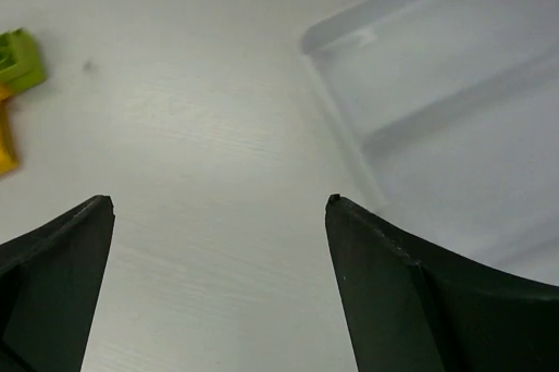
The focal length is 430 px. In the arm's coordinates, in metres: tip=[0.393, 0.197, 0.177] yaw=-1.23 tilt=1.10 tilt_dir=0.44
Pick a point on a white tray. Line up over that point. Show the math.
White tray: at (444, 71)
Going straight down, the gripper lands at: (267, 227)
Error right in the picture ≈ 0.134 m
Error up in the picture ≈ 0.109 m
Picture right, in the arm's axes = (cos(yaw), sin(yaw)) = (cos(-1.23), sin(-1.23)) = (0.334, -0.942)
Picture up, in the arm's axes = (-sin(yaw), cos(yaw)) = (0.942, 0.334)
Move = error right × picture right + error up × picture up = 0.134 × (0.334, -0.942) + 0.109 × (0.942, 0.334) = (0.147, -0.090) m
Target = tip + move = (0.393, 0.197) + (0.147, -0.090) = (0.540, 0.107) m
Distance to move = √(0.147² + (-0.090)²) = 0.172 m
Lined up already (within 0.02 m)? 0.172 ≥ 0.02, so no
